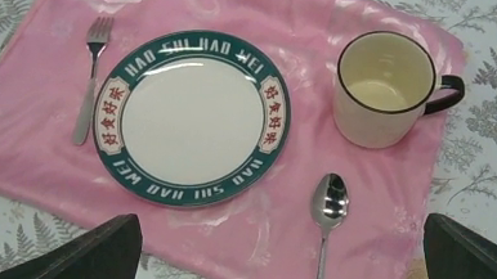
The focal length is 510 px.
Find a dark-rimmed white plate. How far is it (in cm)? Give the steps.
Location: (192, 117)
Edge pixels: (92, 119), (290, 119)
Size in pixels = 290 - 92 = 198 px
True size ≈ 20.0 cm
Distance = focal length · true size / size in pixels = 510 · 20.0 / 198 = 51.5 cm
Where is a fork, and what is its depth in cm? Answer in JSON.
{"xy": [86, 113], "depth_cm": 53.2}
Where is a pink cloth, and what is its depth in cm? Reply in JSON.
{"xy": [14, 104], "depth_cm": 53.0}
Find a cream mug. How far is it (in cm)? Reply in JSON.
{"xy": [381, 91], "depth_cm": 52.3}
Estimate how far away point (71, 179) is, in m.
0.500
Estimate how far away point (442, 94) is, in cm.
50.8
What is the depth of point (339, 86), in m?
0.458
